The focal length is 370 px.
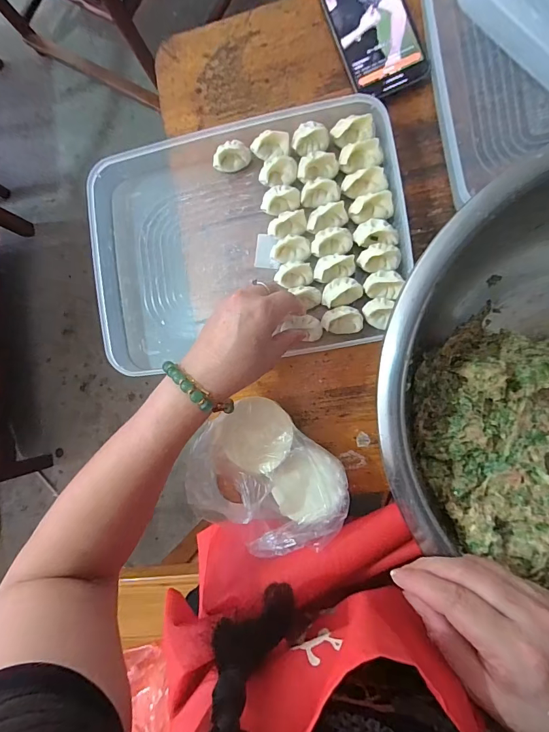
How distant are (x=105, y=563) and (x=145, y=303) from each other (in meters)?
0.28

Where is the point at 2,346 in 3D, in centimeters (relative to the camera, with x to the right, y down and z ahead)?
(-69.2, -4.9, 93.8)

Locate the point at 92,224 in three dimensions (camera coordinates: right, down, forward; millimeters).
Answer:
(-207, -161, 421)

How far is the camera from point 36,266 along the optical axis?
1.06m

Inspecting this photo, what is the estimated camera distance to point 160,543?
3.267 feet

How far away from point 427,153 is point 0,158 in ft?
4.22

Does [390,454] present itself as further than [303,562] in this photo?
No

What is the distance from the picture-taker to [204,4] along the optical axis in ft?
3.55

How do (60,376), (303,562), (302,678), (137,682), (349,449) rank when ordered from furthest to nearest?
1. (60,376)
2. (137,682)
3. (349,449)
4. (303,562)
5. (302,678)

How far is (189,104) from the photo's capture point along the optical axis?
1.462 feet

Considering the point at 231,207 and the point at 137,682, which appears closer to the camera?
the point at 231,207

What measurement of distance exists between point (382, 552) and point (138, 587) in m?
0.47

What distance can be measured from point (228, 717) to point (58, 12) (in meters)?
1.63

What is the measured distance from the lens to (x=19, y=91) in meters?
1.10

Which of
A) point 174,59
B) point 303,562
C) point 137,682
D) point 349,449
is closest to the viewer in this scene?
point 303,562

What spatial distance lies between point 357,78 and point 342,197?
13.0cm

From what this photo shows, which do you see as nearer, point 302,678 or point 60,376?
point 302,678

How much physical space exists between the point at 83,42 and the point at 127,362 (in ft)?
3.96

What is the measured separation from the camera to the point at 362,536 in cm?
37.2

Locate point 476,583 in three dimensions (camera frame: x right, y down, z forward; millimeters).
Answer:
(125, 135, 228)

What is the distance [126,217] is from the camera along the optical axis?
1.489 ft

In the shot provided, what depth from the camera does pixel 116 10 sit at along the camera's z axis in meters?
0.70

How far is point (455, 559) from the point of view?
0.804 feet
